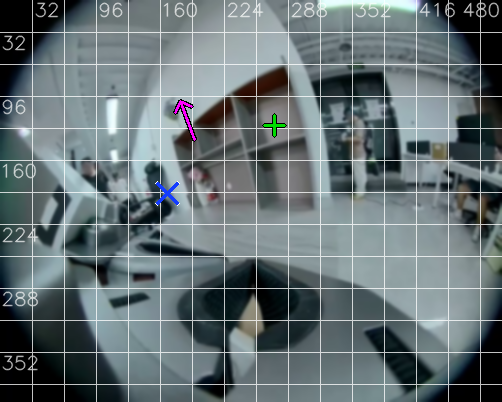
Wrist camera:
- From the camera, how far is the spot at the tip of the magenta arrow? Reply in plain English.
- 765 millimeters, roughly.
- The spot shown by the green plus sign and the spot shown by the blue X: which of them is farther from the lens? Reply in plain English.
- The spot shown by the blue X is the farther one.
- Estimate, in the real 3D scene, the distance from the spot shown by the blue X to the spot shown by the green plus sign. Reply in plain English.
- I get 1761 millimeters.
